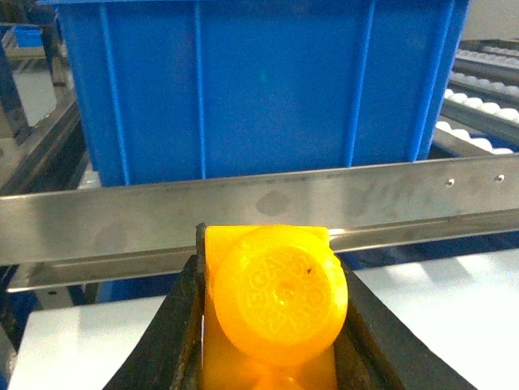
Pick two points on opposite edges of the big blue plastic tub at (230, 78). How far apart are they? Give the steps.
Real size ≈ 31.7 cm
Endpoints: (76, 83), (449, 71)
Size in pixels = √((449 − 76)² + (83 − 71)²) = 373 px
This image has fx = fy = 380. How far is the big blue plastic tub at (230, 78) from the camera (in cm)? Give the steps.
Depth = focal length × real size / size in pixels = 380 × 31.7 / 373 = 32.3 cm
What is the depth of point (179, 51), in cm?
28.0
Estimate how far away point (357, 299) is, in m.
0.074
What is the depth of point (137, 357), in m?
0.064
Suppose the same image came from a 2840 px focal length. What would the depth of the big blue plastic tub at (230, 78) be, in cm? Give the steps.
Depth = focal length × real size / size in pixels = 2840 × 31.7 / 373 = 241.4 cm
